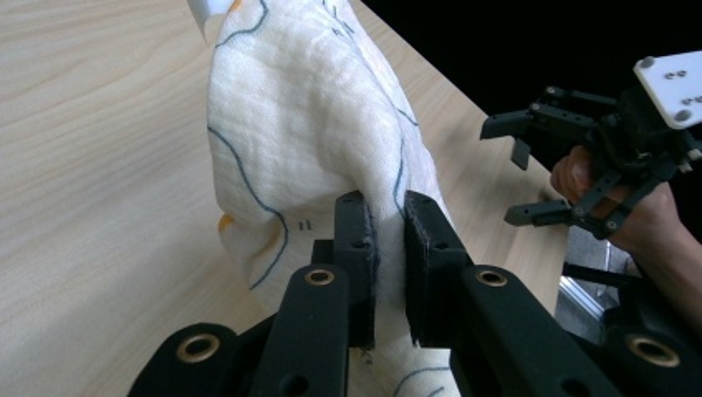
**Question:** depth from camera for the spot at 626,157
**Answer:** ~264 mm

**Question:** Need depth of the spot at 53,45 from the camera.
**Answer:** ~217 mm

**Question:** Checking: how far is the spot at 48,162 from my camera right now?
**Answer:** ~184 mm

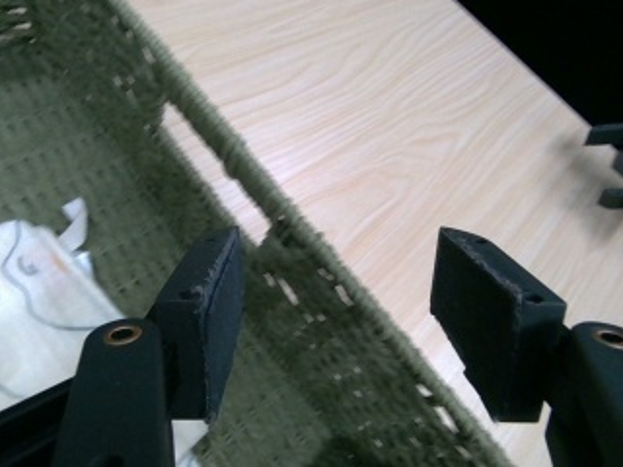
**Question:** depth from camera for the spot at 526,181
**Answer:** ~433 mm

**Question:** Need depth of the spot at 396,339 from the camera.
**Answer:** ~150 mm

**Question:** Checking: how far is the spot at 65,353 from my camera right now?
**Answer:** ~199 mm

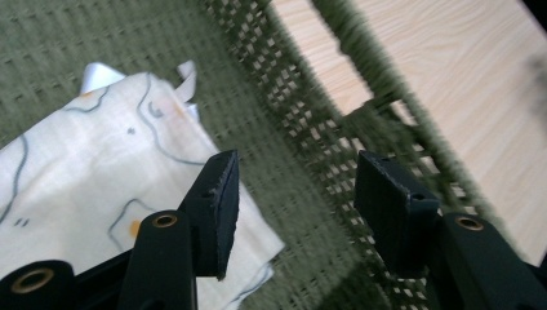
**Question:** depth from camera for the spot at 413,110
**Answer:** ~120 mm

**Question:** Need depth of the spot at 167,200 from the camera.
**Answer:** ~172 mm

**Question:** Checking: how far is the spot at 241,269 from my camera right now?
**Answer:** ~176 mm

